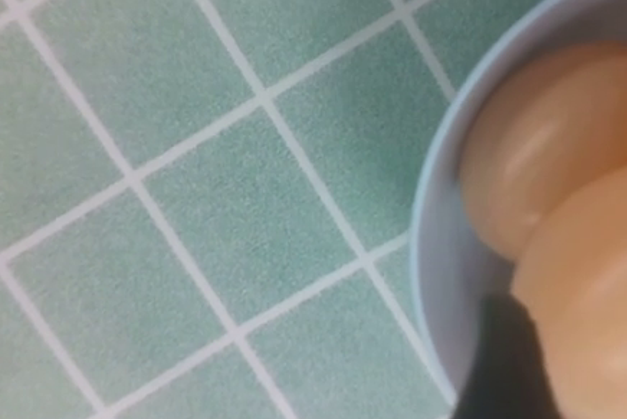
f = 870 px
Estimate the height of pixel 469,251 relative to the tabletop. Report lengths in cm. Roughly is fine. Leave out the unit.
2
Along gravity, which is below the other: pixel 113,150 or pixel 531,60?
pixel 113,150
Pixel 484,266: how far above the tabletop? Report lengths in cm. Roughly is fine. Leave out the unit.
2
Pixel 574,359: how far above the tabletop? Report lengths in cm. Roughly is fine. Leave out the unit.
7
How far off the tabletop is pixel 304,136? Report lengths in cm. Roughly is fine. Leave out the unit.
0
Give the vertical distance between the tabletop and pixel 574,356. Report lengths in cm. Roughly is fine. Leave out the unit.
7
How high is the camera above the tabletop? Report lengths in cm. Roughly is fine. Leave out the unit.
21
